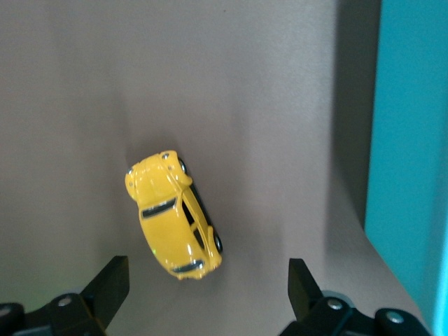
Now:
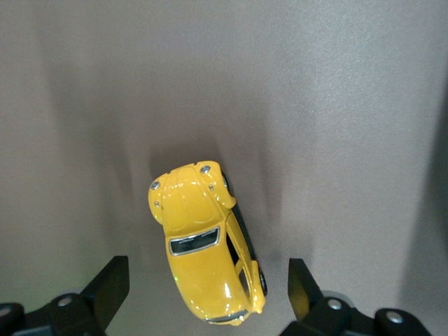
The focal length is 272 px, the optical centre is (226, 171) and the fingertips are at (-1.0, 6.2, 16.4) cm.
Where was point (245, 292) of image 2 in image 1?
[200, 245]
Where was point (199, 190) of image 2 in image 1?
[162, 171]
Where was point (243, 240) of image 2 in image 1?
[199, 209]
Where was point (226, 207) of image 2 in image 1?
[183, 184]
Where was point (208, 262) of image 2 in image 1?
[169, 222]
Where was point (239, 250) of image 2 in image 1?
[194, 215]
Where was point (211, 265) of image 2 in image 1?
[171, 224]
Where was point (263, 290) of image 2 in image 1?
[218, 249]
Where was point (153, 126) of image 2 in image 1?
[127, 128]
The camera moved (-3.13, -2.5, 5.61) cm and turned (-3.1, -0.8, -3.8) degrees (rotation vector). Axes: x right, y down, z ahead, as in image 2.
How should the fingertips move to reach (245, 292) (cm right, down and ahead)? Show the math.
In image 1: (200, 245)
Lens distortion: small
Without the rotation = (200, 245) rotated by (3.1, 0.8, 3.8) degrees = (200, 228)
Parallax in y = 228 - 292 = -64 px
Pixels from centre = 228 - 171 = 57 px
Depth = (focal length * move down - pixels from centre * move ahead) / parallax = (272 * (-2.5) - 57 * 5.61) / (-64) = (-680 - 319.77) / (-64) = -999.77 / (-64) = 15.6 cm
Right of the camera = (x - centre x) * depth / focal length = (245 - 226) * 15.6 / 272 = 1.1 cm
Down from the camera = (y - centre y) * depth / focal length = (292 - 171) * 15.6 / 272 = 6.9 cm
From the fingertips = (right, down, depth) - fingertips = (1.1, 6.9, 15.6) - (-1.0, 6.2, 16.4) = (2.1, 0.7, -0.8) cm
If I closed now, would that point be between the fingertips? maybe
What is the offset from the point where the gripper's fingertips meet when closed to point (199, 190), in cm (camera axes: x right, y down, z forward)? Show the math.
In image 1: (162, 171)
Lens distortion: small
Without the rotation = (162, 171) rotated by (3.1, 0.8, 3.8) degrees = (167, 152)
Parallax in y = 152 - 190 = -38 px
Pixels from centre = 152 - 171 = -19 px
Depth = (focal length * move down - pixels from centre * move ahead) / parallax = (272 * (-2.5) - (-19) * 5.61) / (-38) = (-680 - (-106.59)) / (-38) = -573.41 / (-38) = 15.1 cm
Right of the camera = (x - centre x) * depth / focal length = (199 - 226) * 15.1 / 272 = -1.5 cm
Down from the camera = (y - centre y) * depth / focal length = (190 - 171) * 15.1 / 272 = 1.1 cm
From the fingertips = (right, down, depth) - fingertips = (-1.5, 1.1, 15.1) - (-1.0, 6.2, 16.4) = (-0.5, -5.1, -1.3) cm
If I closed now, would that point be between the fingertips? no
